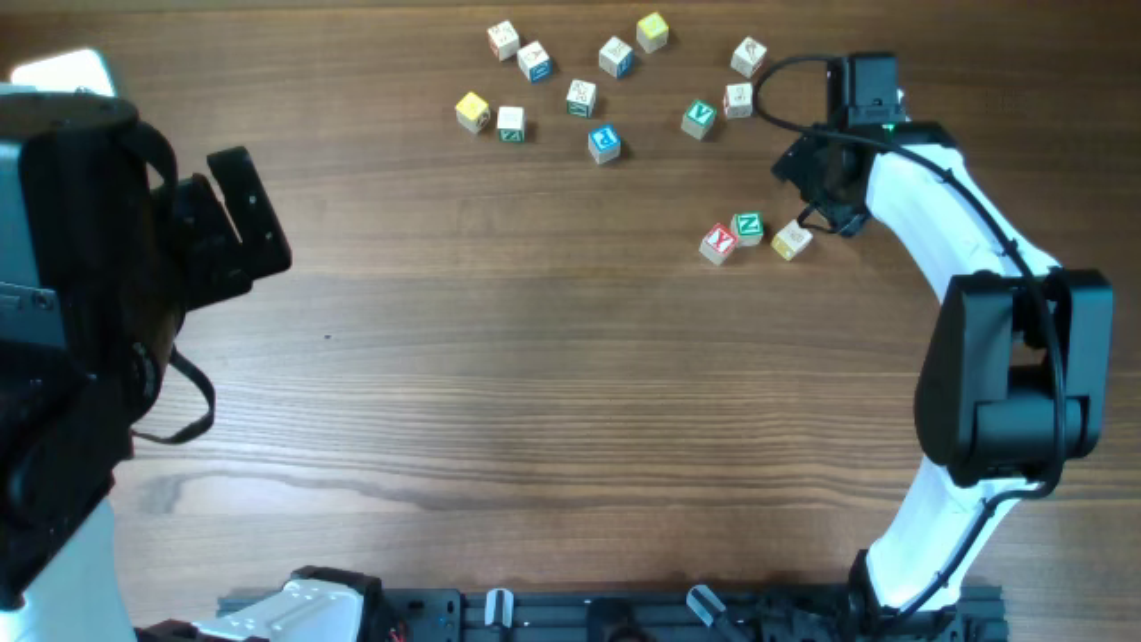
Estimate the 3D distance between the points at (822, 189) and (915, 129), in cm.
14.7
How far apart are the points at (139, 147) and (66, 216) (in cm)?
3.8
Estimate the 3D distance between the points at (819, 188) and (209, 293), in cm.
59.1
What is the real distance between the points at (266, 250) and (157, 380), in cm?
13.0
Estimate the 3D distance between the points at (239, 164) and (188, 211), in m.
0.039
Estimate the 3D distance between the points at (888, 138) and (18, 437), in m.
0.607
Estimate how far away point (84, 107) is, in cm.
30.1
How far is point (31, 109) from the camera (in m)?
0.292
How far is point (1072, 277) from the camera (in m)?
0.485
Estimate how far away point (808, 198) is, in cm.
84.4
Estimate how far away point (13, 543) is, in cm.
26.1
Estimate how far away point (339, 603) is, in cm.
64.6
